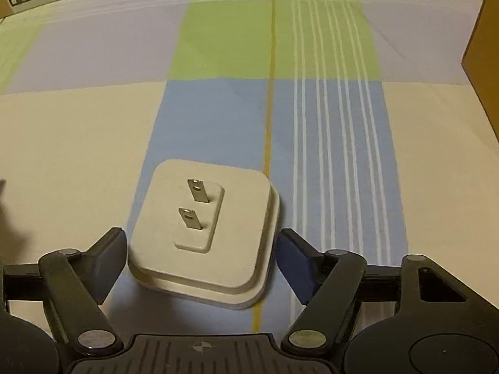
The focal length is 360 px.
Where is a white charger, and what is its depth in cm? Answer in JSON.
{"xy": [206, 225], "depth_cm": 12.9}
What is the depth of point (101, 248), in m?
0.11
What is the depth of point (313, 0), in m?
0.28
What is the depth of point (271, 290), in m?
0.16
